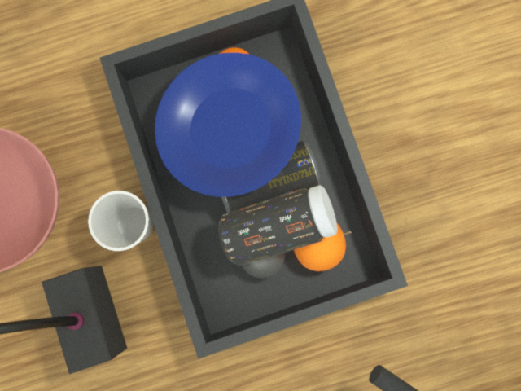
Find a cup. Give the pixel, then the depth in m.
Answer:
(120, 221), 0.778 m

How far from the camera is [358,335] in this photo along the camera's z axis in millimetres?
768

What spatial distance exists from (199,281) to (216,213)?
3.55 inches

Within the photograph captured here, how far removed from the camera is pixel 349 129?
71.6cm

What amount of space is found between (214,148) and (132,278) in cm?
20.5

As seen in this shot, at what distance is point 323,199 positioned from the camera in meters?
0.654

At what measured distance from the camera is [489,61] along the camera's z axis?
0.800 metres

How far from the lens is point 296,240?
65.8cm

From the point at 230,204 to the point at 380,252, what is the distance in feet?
0.625

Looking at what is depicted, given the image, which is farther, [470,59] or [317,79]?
[470,59]

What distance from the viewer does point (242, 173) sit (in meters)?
0.706

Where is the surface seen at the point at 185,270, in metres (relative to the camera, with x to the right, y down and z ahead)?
(-0.092, 0.092, 0.731)

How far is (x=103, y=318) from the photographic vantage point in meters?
0.707

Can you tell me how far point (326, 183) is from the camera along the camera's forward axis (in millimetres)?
783

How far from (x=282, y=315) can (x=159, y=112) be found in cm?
28.6

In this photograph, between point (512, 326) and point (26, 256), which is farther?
point (512, 326)

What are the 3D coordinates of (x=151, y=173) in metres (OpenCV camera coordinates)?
(-0.133, -0.026, 0.722)
